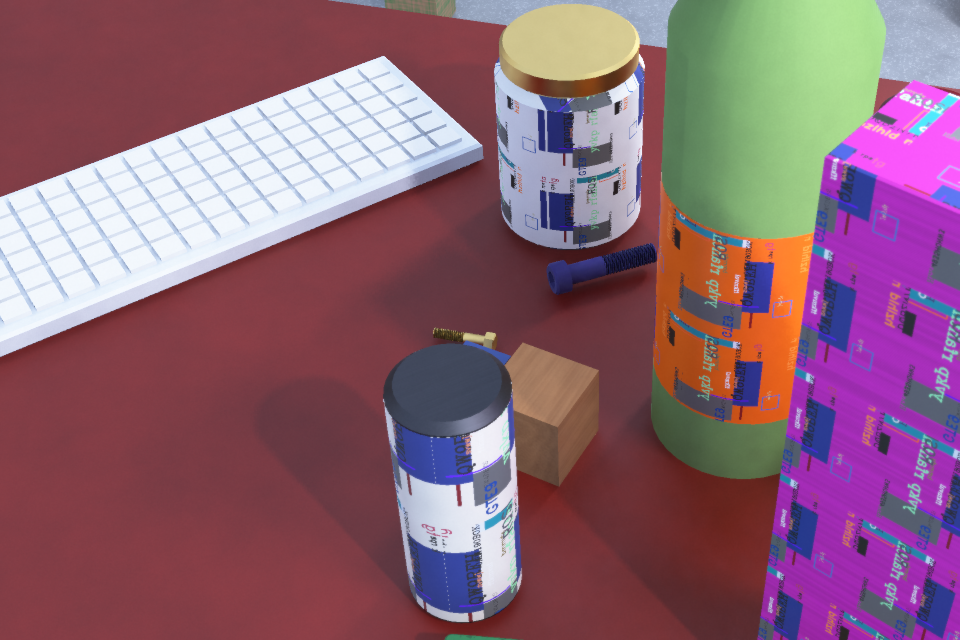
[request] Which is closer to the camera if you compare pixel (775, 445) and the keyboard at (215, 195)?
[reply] Pixel (775, 445)
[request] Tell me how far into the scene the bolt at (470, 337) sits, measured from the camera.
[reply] Roughly 0.785 m
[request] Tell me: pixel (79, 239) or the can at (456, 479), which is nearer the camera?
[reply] The can at (456, 479)
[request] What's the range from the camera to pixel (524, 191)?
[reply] Roughly 0.821 m
